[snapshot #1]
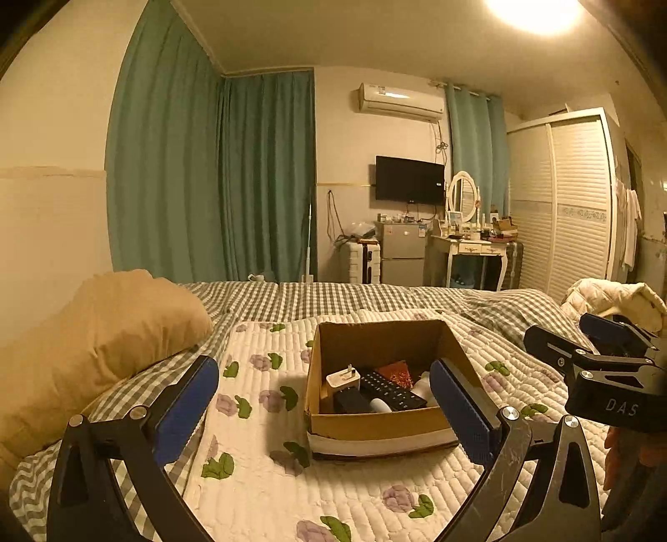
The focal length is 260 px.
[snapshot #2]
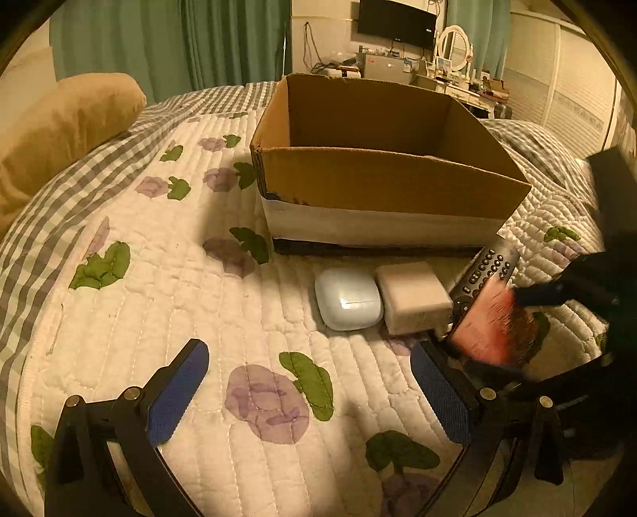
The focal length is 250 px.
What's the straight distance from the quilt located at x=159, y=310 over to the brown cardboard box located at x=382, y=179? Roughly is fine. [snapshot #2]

Straight line: 15 centimeters.

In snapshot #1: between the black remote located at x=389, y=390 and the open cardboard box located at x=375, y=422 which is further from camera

The black remote is the more distant one.

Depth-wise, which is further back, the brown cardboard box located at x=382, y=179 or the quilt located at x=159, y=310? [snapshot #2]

The brown cardboard box, by depth.

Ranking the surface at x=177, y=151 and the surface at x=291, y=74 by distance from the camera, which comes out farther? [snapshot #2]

Looks like the surface at x=177, y=151.

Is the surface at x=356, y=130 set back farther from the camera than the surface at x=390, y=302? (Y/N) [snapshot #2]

Y

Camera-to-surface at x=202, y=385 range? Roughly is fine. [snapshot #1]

Maybe 9 centimeters.

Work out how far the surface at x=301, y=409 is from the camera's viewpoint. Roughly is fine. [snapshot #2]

I'd estimate 12 centimeters.

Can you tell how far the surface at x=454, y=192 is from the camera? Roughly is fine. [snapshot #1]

The camera is 228 centimeters from the surface at x=454, y=192.

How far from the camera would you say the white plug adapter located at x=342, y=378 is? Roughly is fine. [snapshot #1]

Close to 37 centimeters.

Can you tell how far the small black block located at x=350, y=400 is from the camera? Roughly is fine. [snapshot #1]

34 centimeters or so.

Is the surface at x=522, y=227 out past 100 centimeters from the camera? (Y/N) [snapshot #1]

Y

